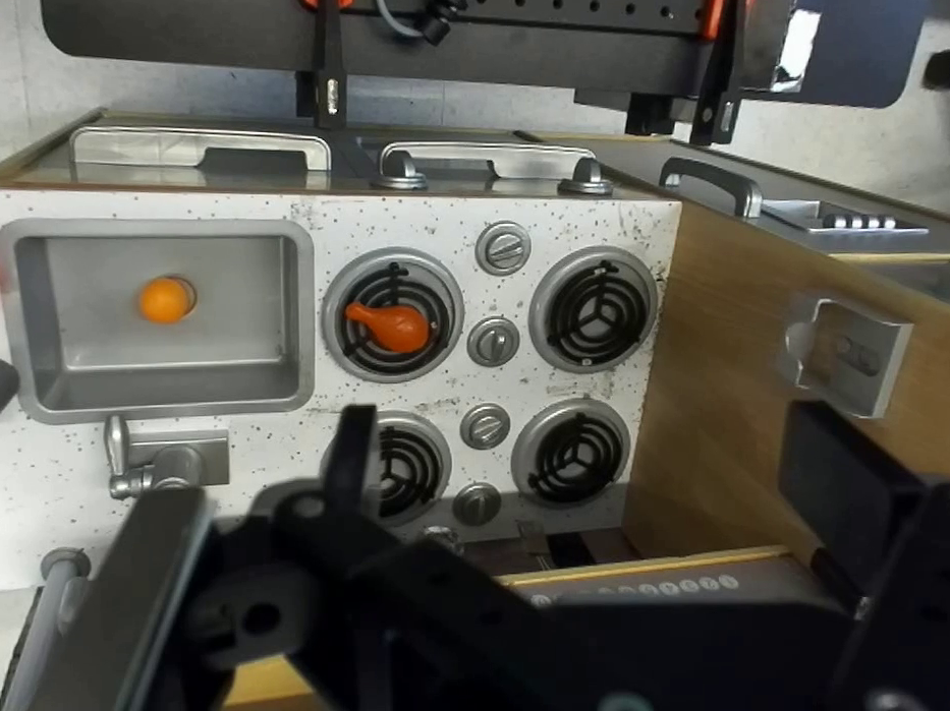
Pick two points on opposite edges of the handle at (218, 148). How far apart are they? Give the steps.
Actual size ~ 24.2 cm
Edges: (69, 143), (330, 152)
Size in pixels = sqrt((330 - 69)**2 + (152 - 143)**2) = 261 px
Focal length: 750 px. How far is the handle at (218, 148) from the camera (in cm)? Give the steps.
Depth = focal length * actual size / size in pixels = 750 * 24.2 / 261 = 69.5 cm
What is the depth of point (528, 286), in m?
0.694
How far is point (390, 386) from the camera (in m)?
0.696
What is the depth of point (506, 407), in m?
0.736
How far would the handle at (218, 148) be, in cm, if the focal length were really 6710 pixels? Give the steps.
Depth = focal length * actual size / size in pixels = 6710 * 24.2 / 261 = 622.2 cm
